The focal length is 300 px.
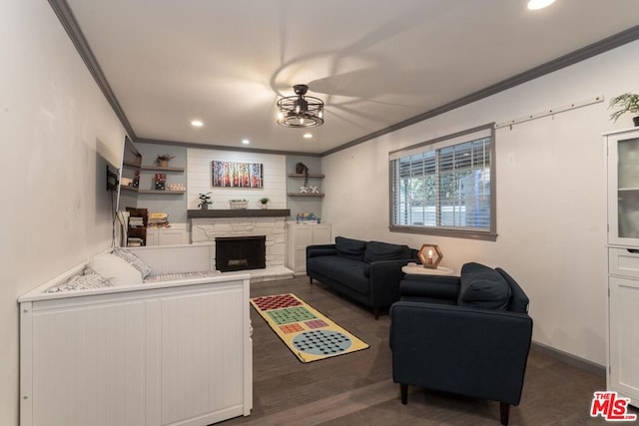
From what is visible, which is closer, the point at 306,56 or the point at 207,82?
the point at 306,56

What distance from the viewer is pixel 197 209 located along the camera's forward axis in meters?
5.73

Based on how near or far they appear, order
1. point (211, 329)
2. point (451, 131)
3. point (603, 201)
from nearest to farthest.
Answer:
point (211, 329) < point (603, 201) < point (451, 131)

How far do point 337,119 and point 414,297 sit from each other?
2.75m

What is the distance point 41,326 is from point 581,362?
3752 mm

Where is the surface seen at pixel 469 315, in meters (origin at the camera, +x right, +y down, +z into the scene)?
(0.92, 0.63, 1.83)

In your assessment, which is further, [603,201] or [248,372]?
[603,201]

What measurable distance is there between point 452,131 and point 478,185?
763 mm

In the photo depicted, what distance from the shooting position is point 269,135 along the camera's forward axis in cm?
514

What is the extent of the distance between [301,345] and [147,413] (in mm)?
1490

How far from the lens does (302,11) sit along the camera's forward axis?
1.98 meters

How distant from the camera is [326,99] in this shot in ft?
11.6

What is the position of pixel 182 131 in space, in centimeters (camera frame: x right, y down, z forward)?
(-222, -133, 485)

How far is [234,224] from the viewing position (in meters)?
5.92

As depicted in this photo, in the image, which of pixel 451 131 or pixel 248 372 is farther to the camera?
pixel 451 131

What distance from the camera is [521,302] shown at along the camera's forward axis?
185cm

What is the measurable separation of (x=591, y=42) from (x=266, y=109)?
3188 mm

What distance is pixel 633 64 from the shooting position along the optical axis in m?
2.22

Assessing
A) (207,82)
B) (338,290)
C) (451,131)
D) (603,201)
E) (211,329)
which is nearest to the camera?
(211,329)

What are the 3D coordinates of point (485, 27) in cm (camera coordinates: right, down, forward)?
(121, -135, 217)

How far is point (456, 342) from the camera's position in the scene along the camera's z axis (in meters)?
1.86

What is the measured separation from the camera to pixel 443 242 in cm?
382

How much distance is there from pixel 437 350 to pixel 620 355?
127 cm
